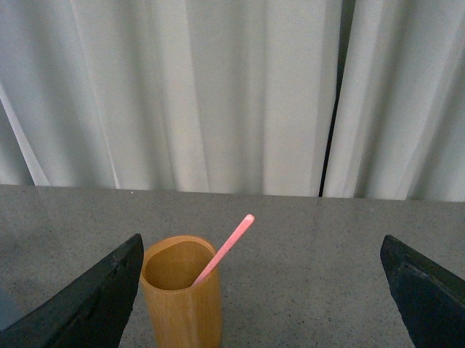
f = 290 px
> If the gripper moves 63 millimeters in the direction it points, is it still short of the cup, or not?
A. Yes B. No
A
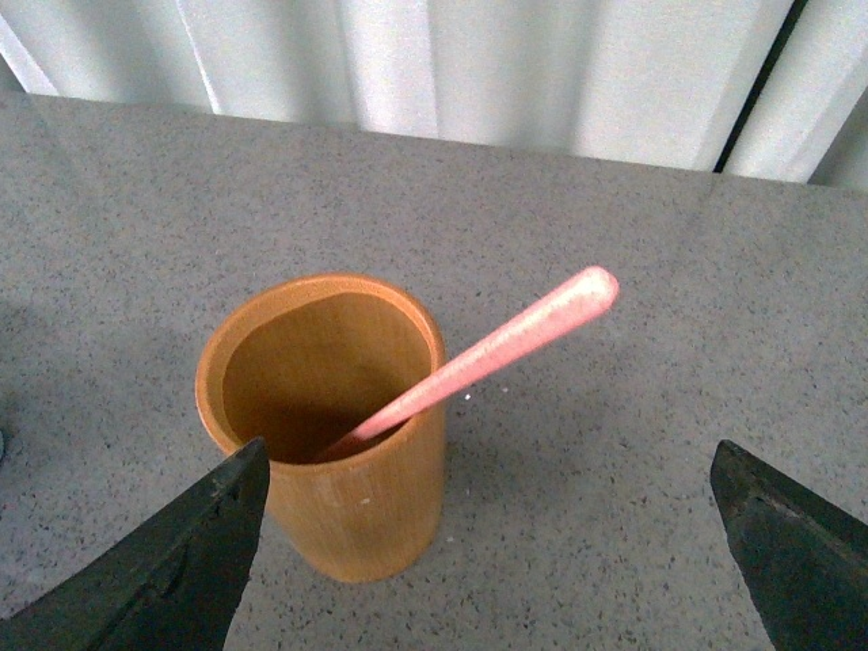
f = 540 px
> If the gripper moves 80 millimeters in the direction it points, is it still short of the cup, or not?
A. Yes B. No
A
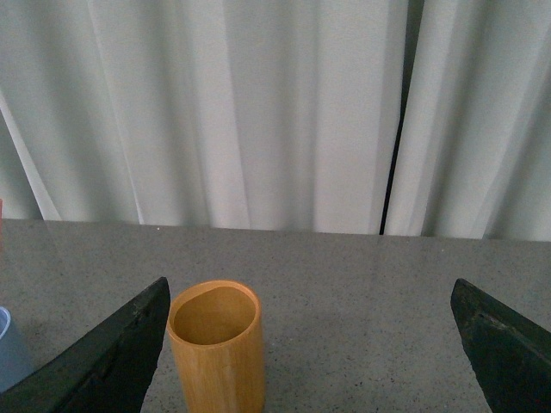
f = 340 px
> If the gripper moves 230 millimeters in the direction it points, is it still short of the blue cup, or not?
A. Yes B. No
B
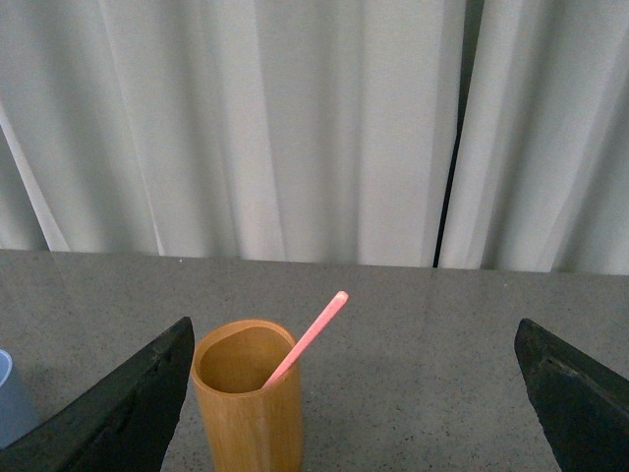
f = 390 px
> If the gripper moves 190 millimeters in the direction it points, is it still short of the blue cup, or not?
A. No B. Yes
A
